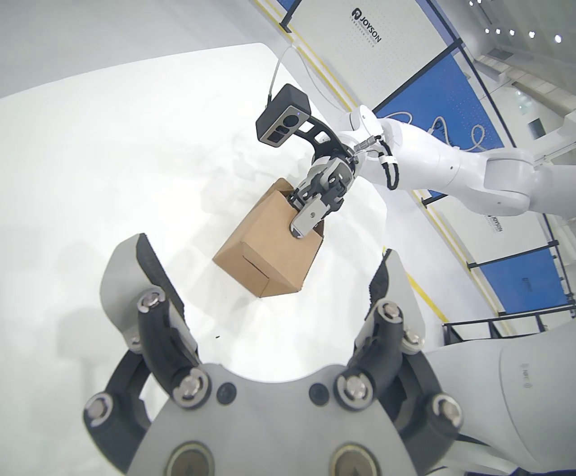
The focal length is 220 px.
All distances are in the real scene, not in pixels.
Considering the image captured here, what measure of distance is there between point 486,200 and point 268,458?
49.1cm

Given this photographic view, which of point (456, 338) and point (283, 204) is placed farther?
point (456, 338)

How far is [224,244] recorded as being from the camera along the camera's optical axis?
269 mm

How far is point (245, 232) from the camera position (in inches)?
8.65

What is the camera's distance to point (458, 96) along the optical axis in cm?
206.8

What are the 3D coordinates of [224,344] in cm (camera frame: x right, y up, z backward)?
(-5.6, -11.2, -23.5)

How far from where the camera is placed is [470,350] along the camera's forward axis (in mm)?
407

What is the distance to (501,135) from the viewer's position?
2084 mm

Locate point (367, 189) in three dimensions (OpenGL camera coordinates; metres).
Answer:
(0.277, 0.155, -0.638)

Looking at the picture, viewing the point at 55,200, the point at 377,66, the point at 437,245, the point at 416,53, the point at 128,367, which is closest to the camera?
the point at 128,367

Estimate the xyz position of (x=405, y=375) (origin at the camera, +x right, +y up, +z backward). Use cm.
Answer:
(4.6, -4.7, -7.3)

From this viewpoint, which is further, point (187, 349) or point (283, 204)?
point (283, 204)

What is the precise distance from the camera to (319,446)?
0.151 feet

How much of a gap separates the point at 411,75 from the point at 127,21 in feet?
8.475

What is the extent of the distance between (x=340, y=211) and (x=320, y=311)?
0.247 metres

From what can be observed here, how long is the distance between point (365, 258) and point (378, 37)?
9.219 ft

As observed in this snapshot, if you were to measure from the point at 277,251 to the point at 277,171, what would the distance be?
0.221 meters

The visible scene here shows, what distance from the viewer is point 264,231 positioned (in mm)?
223

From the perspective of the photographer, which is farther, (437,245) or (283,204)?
(437,245)

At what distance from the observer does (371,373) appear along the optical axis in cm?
6.2

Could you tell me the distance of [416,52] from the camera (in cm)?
201.7

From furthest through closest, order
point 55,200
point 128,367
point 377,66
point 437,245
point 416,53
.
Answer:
point 437,245 > point 377,66 > point 416,53 > point 55,200 > point 128,367

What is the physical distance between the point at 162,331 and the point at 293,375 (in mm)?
261
